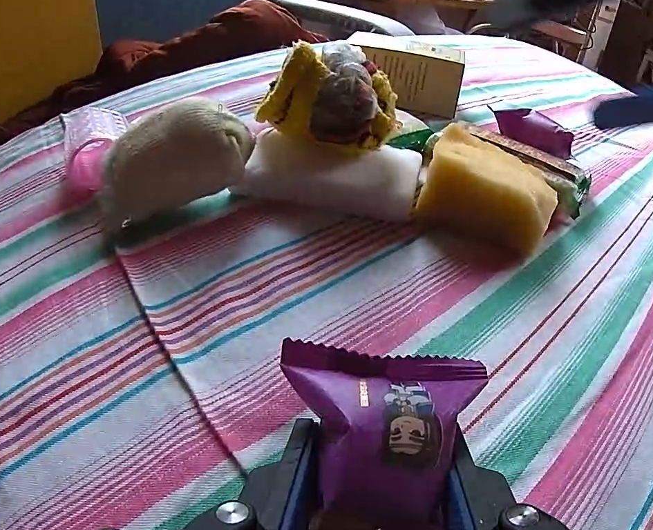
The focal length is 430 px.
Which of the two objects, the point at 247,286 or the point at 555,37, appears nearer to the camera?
the point at 247,286

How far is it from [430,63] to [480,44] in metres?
0.361

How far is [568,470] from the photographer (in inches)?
4.50

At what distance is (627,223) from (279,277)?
0.744ft

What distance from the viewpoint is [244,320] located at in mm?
160

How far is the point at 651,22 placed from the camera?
1706mm

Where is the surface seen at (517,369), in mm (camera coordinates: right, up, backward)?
(73, -39, -147)

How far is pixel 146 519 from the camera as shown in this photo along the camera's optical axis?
0.102 m

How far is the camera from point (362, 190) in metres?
0.206

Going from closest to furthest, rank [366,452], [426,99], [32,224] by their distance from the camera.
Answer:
[366,452], [32,224], [426,99]

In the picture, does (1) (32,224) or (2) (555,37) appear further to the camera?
(2) (555,37)

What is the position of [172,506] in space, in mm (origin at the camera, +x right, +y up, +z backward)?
(-48, -69, -106)

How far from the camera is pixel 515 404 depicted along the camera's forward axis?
135 mm

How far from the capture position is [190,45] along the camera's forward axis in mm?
480

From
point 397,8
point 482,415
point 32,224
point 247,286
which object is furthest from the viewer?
point 397,8

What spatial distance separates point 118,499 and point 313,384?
7.6 centimetres

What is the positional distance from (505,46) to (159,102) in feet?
1.792

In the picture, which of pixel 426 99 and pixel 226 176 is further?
pixel 426 99

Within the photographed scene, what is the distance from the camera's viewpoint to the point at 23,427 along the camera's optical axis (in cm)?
12.0

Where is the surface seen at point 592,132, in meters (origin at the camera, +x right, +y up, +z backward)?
(0.260, 0.144, -0.353)

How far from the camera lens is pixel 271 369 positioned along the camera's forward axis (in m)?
0.145

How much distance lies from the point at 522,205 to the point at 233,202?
14.4 cm

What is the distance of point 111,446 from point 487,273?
0.171 m
